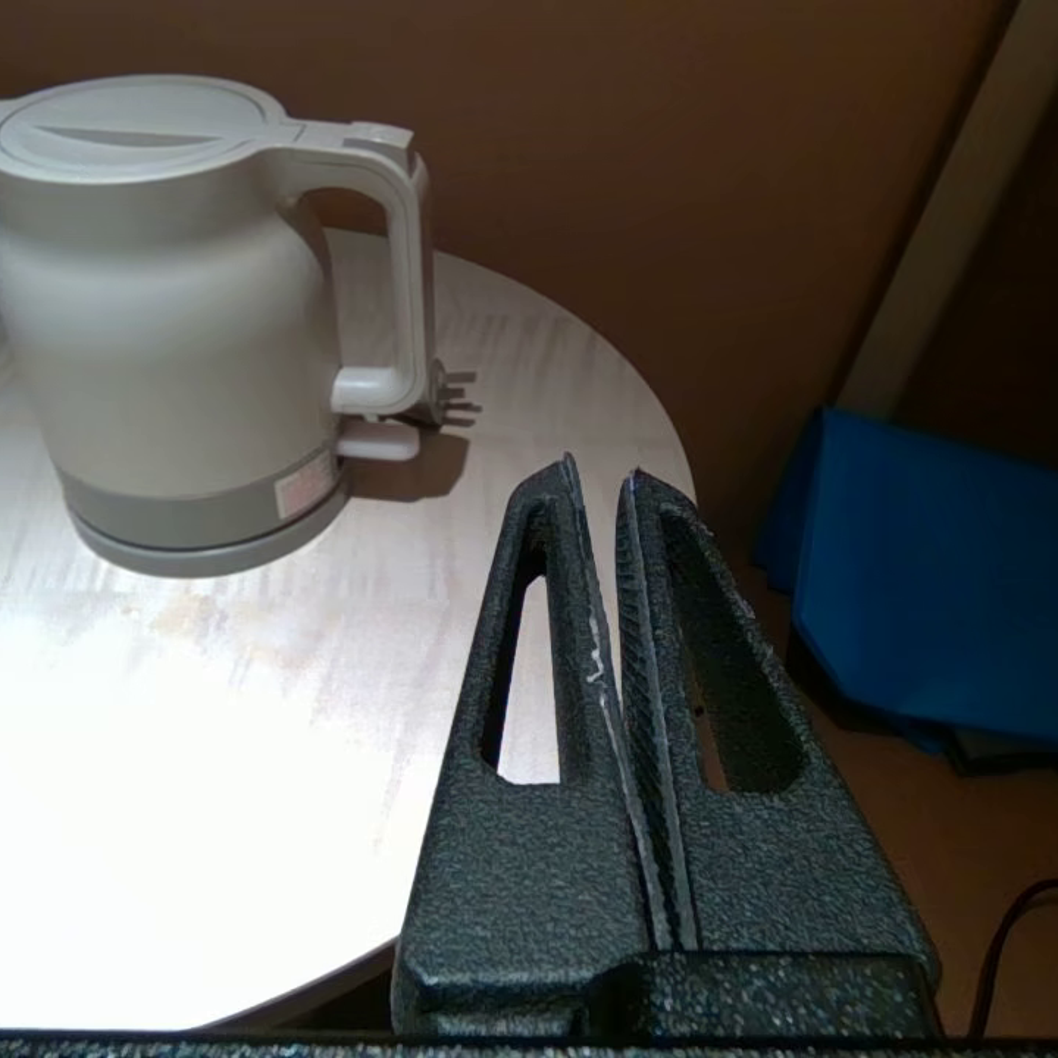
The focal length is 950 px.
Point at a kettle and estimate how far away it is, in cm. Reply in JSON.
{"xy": [181, 309], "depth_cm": 34.6}
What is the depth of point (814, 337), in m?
0.78
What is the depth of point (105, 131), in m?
0.35
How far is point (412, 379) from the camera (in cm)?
40.7
